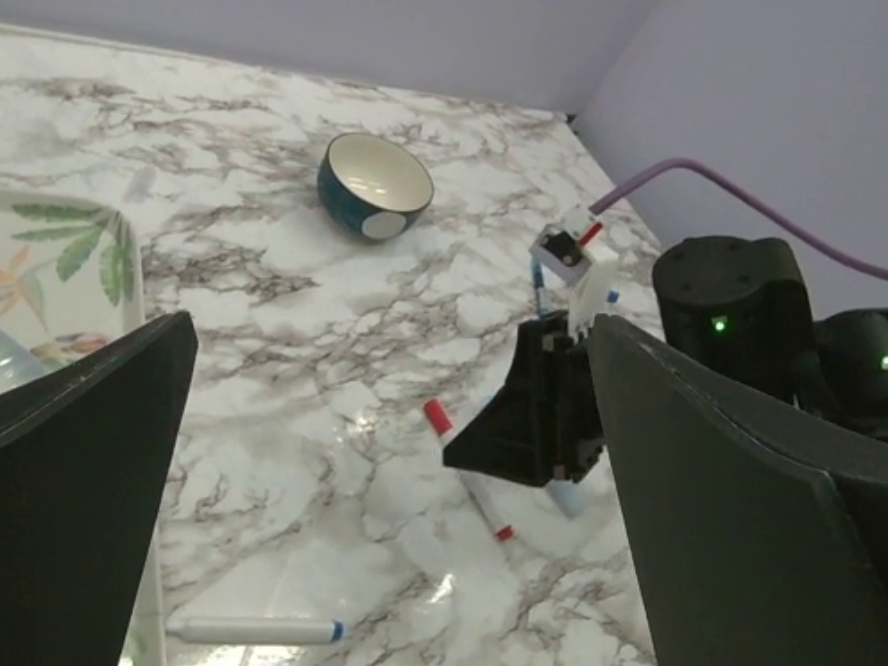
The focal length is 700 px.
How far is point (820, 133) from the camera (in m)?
0.87
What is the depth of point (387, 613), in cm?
45.3
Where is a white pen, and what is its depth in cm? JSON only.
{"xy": [196, 631], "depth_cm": 39.5}
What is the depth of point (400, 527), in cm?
50.0
